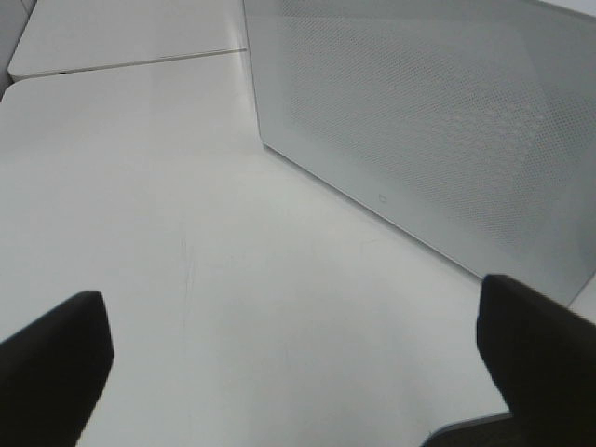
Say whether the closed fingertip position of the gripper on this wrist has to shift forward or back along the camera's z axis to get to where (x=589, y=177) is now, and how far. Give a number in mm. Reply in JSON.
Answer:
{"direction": "forward", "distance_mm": 154}

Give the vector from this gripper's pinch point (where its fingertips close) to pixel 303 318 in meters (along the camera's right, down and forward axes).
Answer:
(0.006, 0.068, 0.280)

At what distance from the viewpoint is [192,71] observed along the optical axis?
2.180 feet

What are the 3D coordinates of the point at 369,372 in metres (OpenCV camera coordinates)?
(0.058, 0.134, 0.368)

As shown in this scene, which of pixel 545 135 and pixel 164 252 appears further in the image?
pixel 164 252

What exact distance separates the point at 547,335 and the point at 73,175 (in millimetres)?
539

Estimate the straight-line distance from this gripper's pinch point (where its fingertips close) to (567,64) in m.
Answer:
0.219

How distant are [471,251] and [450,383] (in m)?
0.109

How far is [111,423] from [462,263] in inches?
12.47

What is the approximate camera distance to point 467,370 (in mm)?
366

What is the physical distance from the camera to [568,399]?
0.087 metres

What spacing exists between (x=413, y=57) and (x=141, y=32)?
1.869ft

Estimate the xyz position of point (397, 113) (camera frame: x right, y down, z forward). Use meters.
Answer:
(0.078, -0.070, 0.355)

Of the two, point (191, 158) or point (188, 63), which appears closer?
point (191, 158)

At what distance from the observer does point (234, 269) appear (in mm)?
437

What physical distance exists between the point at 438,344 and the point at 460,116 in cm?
18.7

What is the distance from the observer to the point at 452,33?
0.932 ft

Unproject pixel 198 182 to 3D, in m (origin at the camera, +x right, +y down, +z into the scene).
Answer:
(-0.109, -0.023, 0.515)

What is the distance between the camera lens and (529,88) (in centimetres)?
27.0

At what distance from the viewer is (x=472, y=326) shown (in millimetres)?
390

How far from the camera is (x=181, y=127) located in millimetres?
581

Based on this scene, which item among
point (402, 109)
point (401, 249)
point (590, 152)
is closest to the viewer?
point (590, 152)

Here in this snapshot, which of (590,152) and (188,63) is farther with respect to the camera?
(188,63)

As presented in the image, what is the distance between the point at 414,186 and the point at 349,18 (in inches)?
5.84

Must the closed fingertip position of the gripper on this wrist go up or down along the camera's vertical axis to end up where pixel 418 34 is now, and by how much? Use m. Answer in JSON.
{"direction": "up", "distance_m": 0.141}

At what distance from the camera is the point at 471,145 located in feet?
1.063

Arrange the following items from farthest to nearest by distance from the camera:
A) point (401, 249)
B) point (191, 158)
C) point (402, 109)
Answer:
point (191, 158), point (401, 249), point (402, 109)
